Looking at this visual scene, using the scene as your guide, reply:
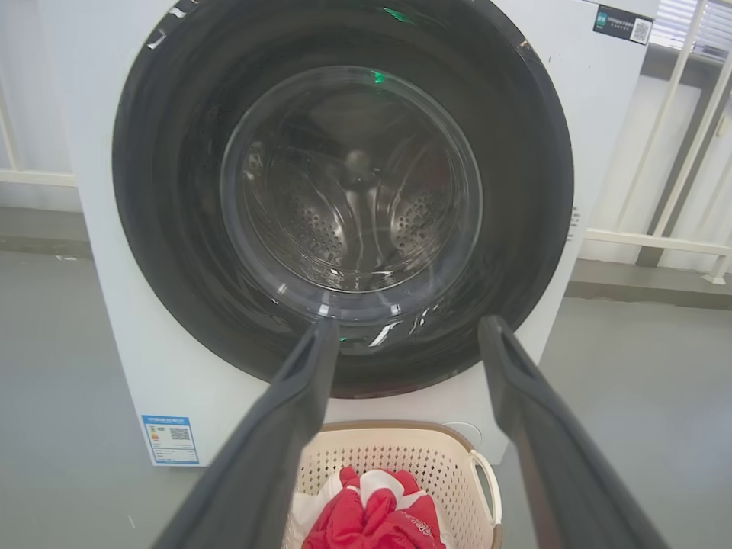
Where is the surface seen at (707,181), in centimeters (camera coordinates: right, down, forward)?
(133.2, -36.4, 126.4)

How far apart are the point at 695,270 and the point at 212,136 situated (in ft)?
6.309

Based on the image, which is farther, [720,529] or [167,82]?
[720,529]

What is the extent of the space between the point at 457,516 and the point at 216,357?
40.3 centimetres

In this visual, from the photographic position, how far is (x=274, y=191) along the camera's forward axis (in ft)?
1.468

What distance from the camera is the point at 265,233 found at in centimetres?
47.4

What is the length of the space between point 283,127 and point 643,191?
1487 millimetres

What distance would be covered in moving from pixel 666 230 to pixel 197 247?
5.623 ft

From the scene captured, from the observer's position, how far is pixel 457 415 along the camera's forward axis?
0.564 metres

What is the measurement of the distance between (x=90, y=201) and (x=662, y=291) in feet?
5.420

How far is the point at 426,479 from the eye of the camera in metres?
0.575

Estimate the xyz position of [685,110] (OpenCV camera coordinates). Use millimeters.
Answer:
(1154, -594, 1171)

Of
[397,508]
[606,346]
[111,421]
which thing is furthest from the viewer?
[606,346]

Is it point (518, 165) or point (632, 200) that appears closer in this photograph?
point (518, 165)

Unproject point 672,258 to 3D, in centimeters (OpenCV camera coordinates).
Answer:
(133.5, -6.9, 145.6)

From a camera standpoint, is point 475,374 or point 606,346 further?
point 606,346

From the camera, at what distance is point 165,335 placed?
49.2 cm

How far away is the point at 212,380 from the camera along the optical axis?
527mm

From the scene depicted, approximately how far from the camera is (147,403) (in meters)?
0.547

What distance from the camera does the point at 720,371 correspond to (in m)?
0.910

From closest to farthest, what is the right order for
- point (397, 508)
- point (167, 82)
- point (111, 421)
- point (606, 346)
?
point (167, 82) → point (397, 508) → point (111, 421) → point (606, 346)

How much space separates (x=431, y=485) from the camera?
57.2 cm

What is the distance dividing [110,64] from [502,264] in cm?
43.8
